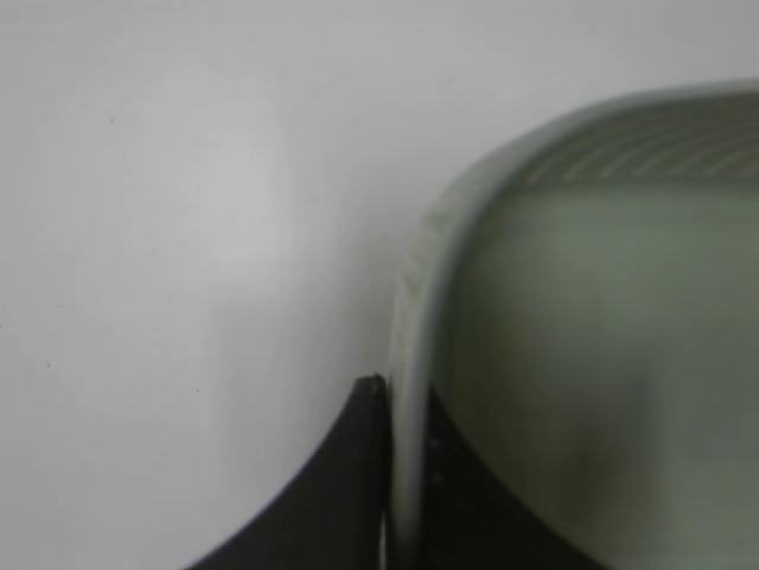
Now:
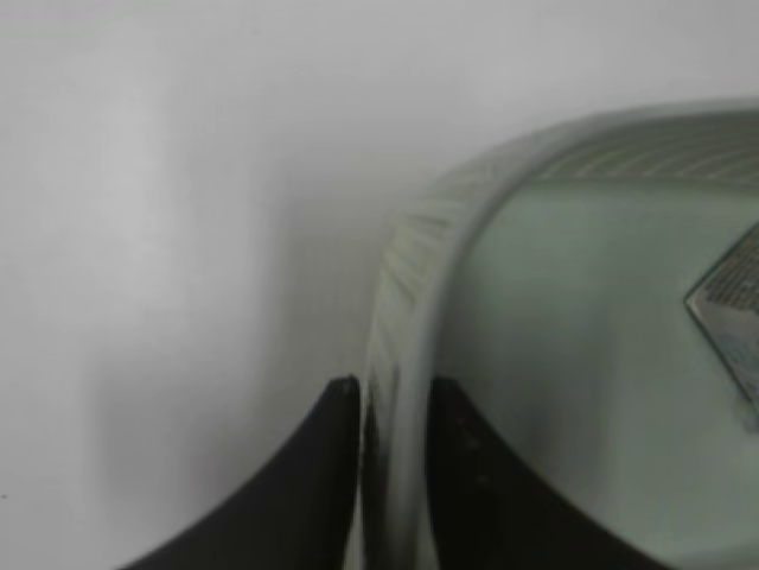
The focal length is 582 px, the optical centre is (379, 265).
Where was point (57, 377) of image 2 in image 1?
[211, 298]
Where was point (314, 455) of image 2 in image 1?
on the gripper
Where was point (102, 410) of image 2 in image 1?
[240, 320]
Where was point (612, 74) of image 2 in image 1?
[573, 63]
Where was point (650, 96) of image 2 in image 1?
[605, 76]
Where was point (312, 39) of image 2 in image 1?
[359, 63]
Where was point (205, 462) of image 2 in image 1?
[308, 356]
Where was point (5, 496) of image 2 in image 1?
[181, 380]
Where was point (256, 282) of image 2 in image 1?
[333, 229]
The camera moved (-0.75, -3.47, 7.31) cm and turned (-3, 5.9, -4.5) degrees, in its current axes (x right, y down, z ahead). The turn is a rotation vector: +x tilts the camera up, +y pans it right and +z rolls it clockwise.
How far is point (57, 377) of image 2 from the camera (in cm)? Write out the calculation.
Same point in image 1: (211, 298)
Lens distortion: small
Corrected for the turn = (211, 298) rotated by (3, -5.9, 4.5) degrees = (143, 252)
Parallax in y = 252 - 377 = -125 px
Pixels from centre = 252 - 265 = -13 px
Depth = (focal length * move down - pixels from centre * move ahead) / parallax = (582 * (-3.47) - (-13) * 7.31) / (-125) = (-2019.54 - (-95.03)) / (-125) = -1924.51 / (-125) = 15.4 cm
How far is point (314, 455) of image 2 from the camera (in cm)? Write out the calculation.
Same point in image 1: it moves with the camera, so can't triangulate
Estimated depth ~ 8.7 cm
